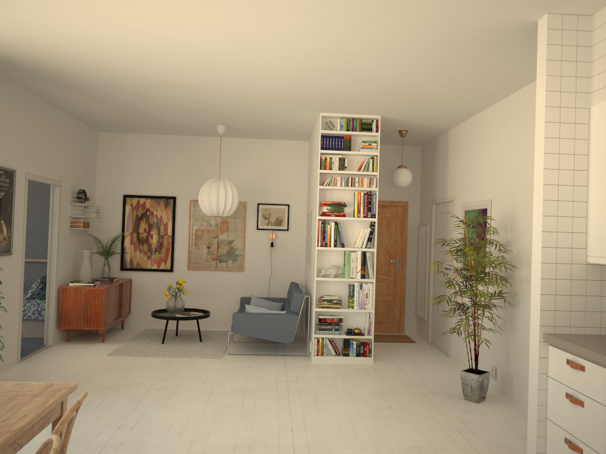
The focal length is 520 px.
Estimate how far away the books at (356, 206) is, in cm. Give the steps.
Edges: (356, 191), (356, 217)
True size ≈ 30.5 cm
Size in the image = 217 − 191 = 26 px
Distance from the camera = focal length × true size ÷ size in the image = 520 × 30.5 ÷ 26 = 610.0 cm
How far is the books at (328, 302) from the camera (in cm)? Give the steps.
Edges: (319, 302), (341, 302)
True size ≈ 26.0 cm
Size in the image = 341 − 319 = 22 px
Distance from the camera = focal length × true size ÷ size in the image = 520 × 26.0 ÷ 22 = 614.5 cm
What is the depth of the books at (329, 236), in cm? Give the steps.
Edges: (329, 223), (329, 247)
True size ≈ 27.7 cm
Size in the image = 247 − 223 = 24 px
Distance from the camera = focal length × true size ÷ size in the image = 520 × 27.7 ÷ 24 = 600.2 cm
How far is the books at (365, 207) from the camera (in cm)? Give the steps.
Edges: (366, 192), (365, 217)
True size ≈ 29.8 cm
Size in the image = √((366 − 365)² + (217 − 192)²) = 25 px
Distance from the camera = focal length × true size ÷ size in the image = 520 × 29.8 ÷ 25 = 619.8 cm
